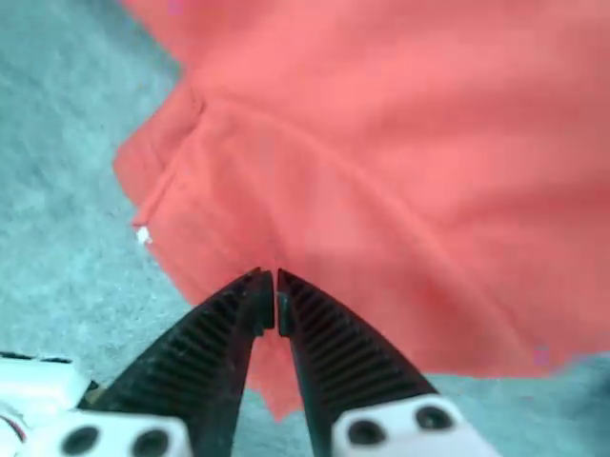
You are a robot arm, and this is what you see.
Question: Is the gap between the camera and the surface at x=358, y=392 smaller than 8 inches? Answer yes or no.
Answer: Yes.

Question: What's the z-distance of the surface at x=78, y=220 from the camera? (in inches) Reply in plain English.
Answer: The camera is separated from the surface at x=78, y=220 by 5.7 inches.

Question: From the surface at x=446, y=436, how far is the surface at x=590, y=437? (in inches) Reply in plain English.
Answer: Between the surface at x=446, y=436 and the surface at x=590, y=437, the distance is 6.3 inches.

Question: Say whether the surface at x=590, y=437 sits closer to the lens than the surface at x=149, y=96 does. Answer yes or no.
Answer: No.

Question: Can you tell if the surface at x=122, y=152 is closer to the camera than the surface at x=446, y=436? Answer yes or no.
Answer: No.

Question: I want to know how far the surface at x=122, y=152 is from the surface at x=149, y=96. (in inches) Reply in plain English.
Answer: The distance of the surface at x=122, y=152 from the surface at x=149, y=96 is about 0.8 inches.

Question: Please tell me the depth of the surface at x=482, y=25 as seen from the camera. (in inches) Reply in plain English.
Answer: The distance from the camera to the surface at x=482, y=25 is 4.6 inches.

